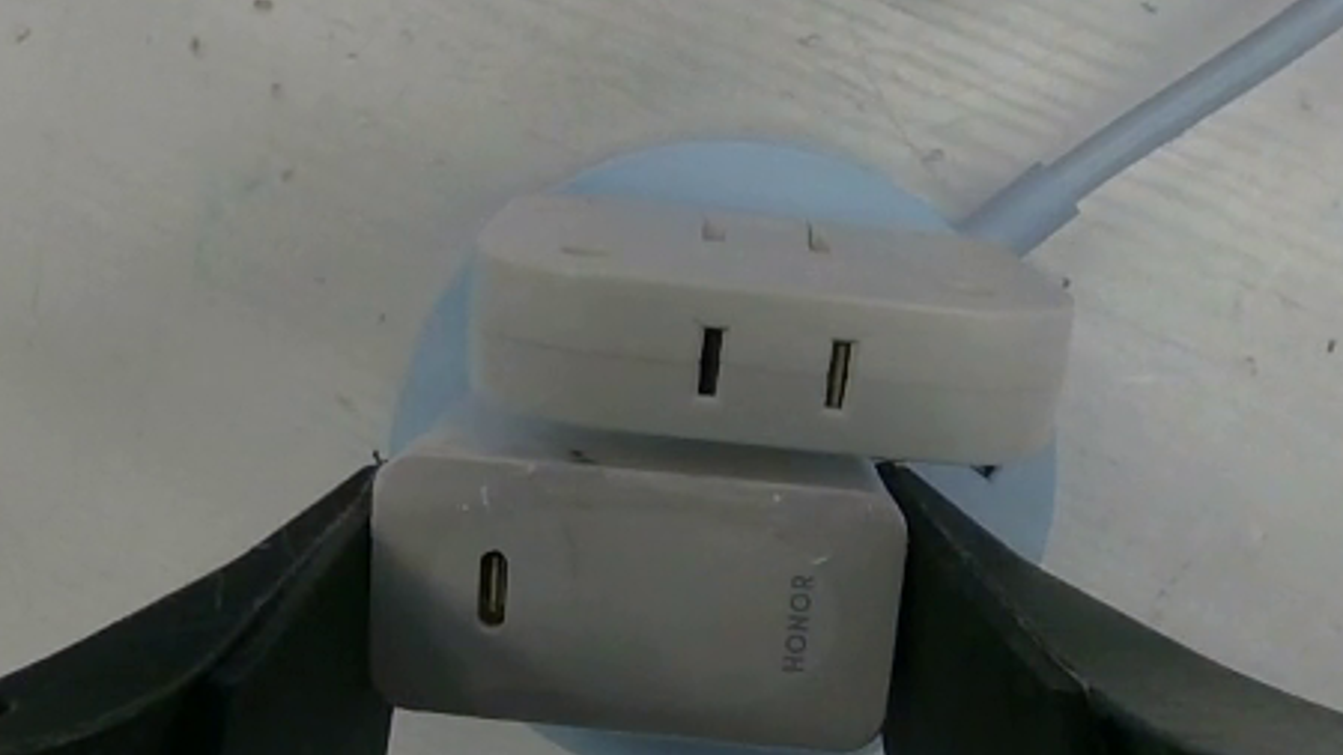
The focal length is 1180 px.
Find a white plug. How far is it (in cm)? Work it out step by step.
Pixel: (628, 314)
Opposite edges: (471, 298), (1065, 362)
Size in the image = √((1065 − 471)² + (362 − 298)²) = 597 px
True size ≈ 6.1 cm
Distance from the camera = focal length × true size ÷ size in the image = 1180 × 6.1 ÷ 597 = 12.1 cm
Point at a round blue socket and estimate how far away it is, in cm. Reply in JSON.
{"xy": [780, 180], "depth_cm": 18.8}
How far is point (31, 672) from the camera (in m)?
0.084
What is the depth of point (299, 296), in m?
0.224
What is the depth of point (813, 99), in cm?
20.7
